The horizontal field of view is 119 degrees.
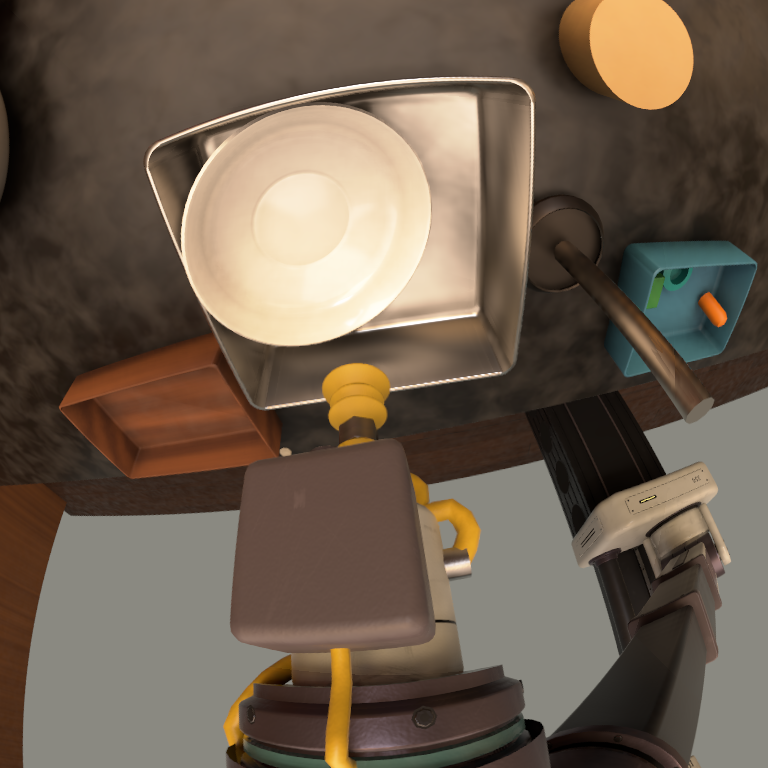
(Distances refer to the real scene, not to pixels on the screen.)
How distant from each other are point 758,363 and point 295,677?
3427 millimetres

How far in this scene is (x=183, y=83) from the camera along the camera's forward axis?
16.2cm

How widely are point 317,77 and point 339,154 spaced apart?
58 millimetres

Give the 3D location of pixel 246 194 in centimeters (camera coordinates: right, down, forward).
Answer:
(-8.4, -11.6, 19.5)

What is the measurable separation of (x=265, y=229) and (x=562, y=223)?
22.4 centimetres

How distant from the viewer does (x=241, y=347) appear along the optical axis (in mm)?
254

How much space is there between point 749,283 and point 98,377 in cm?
69.5

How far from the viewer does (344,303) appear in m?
0.269

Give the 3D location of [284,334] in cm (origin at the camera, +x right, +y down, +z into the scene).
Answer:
(-6.8, -3.4, 24.7)

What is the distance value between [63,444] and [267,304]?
45.5 cm

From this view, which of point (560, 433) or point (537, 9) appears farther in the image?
point (560, 433)

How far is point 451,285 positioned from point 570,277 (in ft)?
0.359

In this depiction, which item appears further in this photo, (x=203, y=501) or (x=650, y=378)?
(x=203, y=501)

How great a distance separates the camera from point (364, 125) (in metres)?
0.178

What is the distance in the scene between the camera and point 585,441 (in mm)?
1011

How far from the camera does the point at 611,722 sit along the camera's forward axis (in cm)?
9.1

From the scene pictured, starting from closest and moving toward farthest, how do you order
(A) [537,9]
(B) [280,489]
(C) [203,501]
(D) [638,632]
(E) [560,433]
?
(B) [280,489] < (A) [537,9] < (D) [638,632] < (E) [560,433] < (C) [203,501]

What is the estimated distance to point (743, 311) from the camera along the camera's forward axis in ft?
1.100

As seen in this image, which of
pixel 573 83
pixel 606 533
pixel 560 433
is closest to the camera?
pixel 573 83

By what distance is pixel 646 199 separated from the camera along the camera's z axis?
241 mm

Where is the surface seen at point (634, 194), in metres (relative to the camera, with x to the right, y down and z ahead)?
(0.216, -0.163, 0.239)

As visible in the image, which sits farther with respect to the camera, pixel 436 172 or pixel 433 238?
pixel 433 238

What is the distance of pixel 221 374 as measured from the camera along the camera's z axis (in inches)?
11.03
